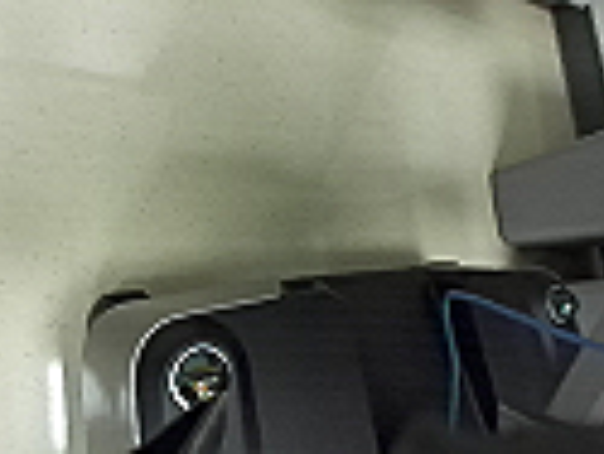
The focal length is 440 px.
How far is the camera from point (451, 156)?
107.3cm

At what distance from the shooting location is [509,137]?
1225 mm

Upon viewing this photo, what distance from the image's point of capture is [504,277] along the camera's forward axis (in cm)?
61.3

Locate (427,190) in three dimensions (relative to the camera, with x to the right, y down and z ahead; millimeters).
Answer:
(283, -82, 1003)

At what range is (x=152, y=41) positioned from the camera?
0.716 metres

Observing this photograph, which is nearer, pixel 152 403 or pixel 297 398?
pixel 152 403

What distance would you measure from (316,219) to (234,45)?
0.353 meters

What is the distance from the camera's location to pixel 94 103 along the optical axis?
2.123 ft

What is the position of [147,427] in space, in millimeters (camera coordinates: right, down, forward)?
(-122, 158, 340)

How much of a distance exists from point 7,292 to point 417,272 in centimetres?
53.7

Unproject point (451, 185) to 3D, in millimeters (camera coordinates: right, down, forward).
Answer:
(354, -97, 1053)

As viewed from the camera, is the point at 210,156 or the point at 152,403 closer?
the point at 152,403

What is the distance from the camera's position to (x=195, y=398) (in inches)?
13.95

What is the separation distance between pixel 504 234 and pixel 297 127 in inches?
23.96

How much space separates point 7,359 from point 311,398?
1.293 feet

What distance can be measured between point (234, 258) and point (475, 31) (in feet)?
3.245

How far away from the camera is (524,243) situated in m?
1.073

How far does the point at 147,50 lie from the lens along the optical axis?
707mm

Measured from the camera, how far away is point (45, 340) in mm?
558

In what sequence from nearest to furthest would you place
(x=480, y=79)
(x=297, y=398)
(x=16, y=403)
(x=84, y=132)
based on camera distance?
1. (x=297, y=398)
2. (x=16, y=403)
3. (x=84, y=132)
4. (x=480, y=79)

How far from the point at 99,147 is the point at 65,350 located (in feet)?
0.954

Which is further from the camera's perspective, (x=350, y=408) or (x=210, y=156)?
(x=210, y=156)

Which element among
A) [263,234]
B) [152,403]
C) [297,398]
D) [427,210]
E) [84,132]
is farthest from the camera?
[427,210]
